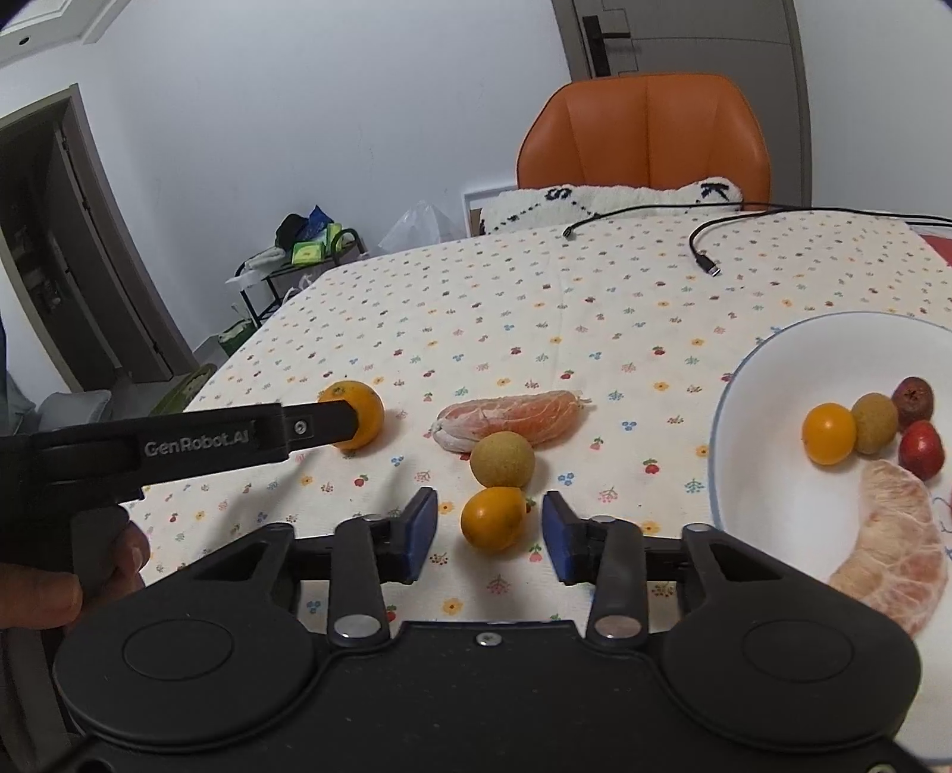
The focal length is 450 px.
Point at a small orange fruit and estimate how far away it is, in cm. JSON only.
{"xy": [491, 521], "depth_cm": 16.0}
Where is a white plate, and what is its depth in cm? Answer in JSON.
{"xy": [798, 511], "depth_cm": 13.5}
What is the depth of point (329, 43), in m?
1.246
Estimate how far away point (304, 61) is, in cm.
130.1
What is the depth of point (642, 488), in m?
0.173
